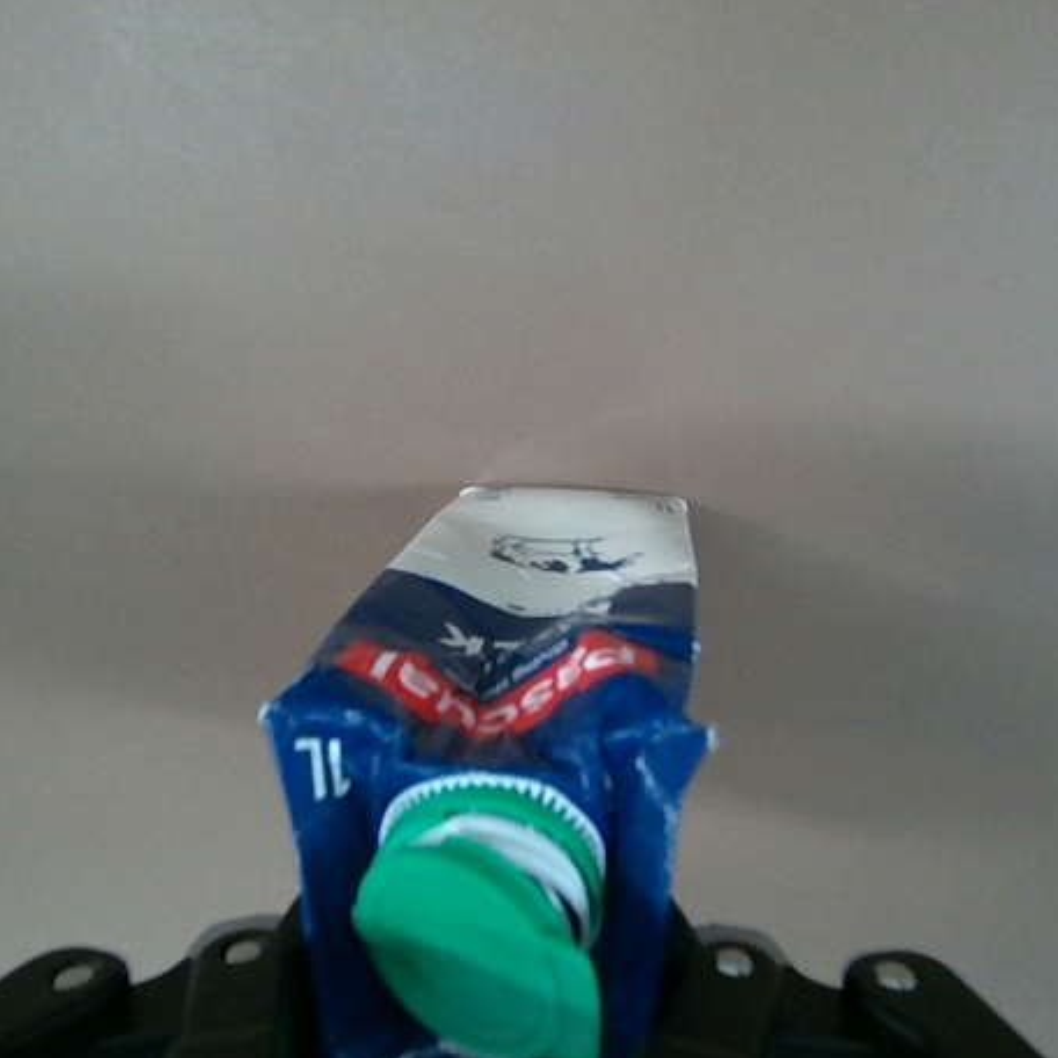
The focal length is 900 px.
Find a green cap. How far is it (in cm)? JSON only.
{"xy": [467, 929], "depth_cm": 11.9}
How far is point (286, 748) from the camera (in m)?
0.132
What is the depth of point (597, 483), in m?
0.286
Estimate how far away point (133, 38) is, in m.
0.254
